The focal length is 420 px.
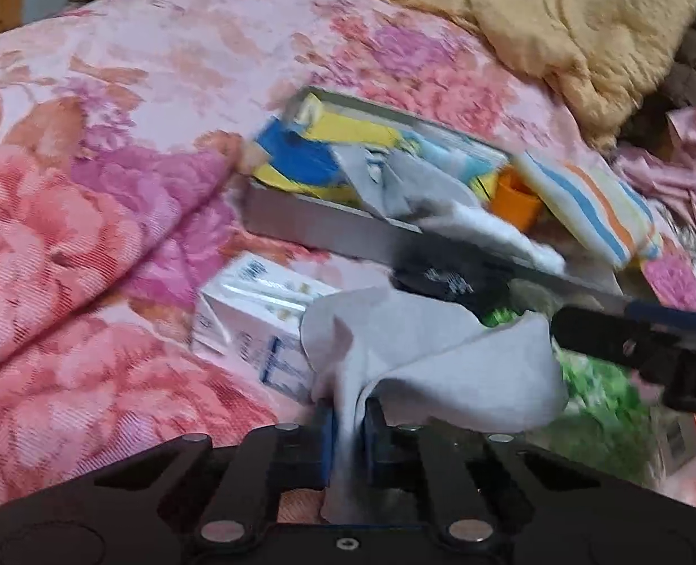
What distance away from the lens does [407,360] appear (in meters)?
0.154

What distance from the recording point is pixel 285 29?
49.7 cm

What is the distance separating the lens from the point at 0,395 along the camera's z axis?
0.105 m

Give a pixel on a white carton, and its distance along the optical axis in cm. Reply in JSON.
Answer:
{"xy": [253, 314], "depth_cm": 16.9}

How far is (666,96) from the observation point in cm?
57.3

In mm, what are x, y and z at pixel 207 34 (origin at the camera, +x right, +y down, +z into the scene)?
(-154, -276, 392)

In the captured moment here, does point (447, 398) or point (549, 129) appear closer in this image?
point (447, 398)

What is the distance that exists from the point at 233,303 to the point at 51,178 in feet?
0.377

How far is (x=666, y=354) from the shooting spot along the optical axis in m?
0.096

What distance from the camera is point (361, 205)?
24.6 centimetres

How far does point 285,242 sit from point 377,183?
0.069m

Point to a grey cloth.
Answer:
[433, 365]

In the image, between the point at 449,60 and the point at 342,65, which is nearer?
the point at 342,65

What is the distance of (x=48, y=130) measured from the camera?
0.172 metres

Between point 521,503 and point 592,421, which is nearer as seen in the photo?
point 521,503

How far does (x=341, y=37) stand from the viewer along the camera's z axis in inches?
20.77

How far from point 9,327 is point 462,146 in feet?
1.023

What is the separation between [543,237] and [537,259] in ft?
0.165

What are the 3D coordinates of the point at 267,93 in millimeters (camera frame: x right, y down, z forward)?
(-82, -196, 401)
